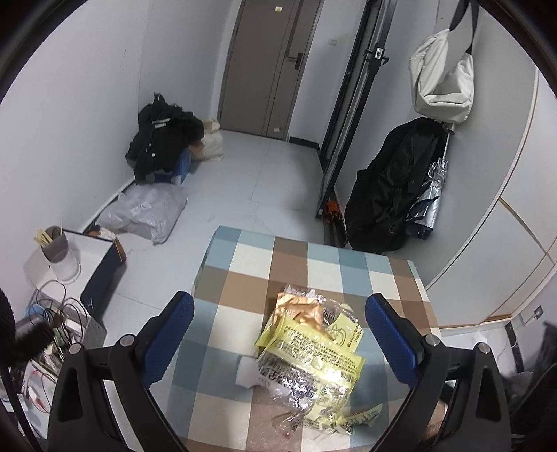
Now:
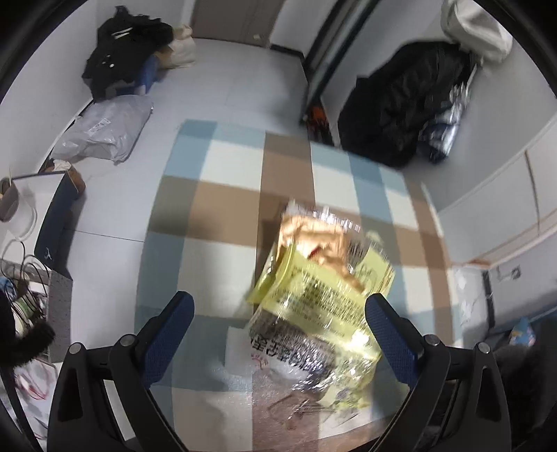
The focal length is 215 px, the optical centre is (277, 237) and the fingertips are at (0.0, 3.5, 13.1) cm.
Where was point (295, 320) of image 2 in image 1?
[286, 358]
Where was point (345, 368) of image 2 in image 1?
[323, 391]
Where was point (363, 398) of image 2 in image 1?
[342, 417]
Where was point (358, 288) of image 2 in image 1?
[330, 339]
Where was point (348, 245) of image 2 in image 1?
[323, 312]
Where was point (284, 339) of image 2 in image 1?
[279, 369]
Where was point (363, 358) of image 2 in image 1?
[339, 386]
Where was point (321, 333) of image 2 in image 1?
[304, 367]
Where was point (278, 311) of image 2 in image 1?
[276, 352]
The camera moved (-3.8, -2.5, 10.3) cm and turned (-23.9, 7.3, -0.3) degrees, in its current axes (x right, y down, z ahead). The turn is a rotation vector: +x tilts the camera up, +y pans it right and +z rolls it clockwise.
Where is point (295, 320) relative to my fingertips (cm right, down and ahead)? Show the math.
Match in image 1: (286, 358)
Lens distortion: too large to triangulate
Depth by eye ~ 13.5 cm
Right of the camera ~ 1.2 cm
Down from the camera ~ 5.5 cm
Offset = (right, down, depth) - fingertips = (1.2, 5.5, 13.5) - (0.0, 3.5, 13.1) = (1.2, 2.0, 0.4) cm
Between the fingers? no
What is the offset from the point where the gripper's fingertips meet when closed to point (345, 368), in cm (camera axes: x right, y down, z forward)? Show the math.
Match in image 1: (323, 391)
Lens distortion: too large to triangulate
Depth by eye ~ 13.8 cm
Right of the camera ~ 5.2 cm
Down from the camera ~ 10.1 cm
Offset = (right, down, depth) - fingertips = (5.2, 10.1, 13.8) - (0.0, 3.5, 13.1) = (5.2, 6.6, 0.7) cm
Between the fingers? no
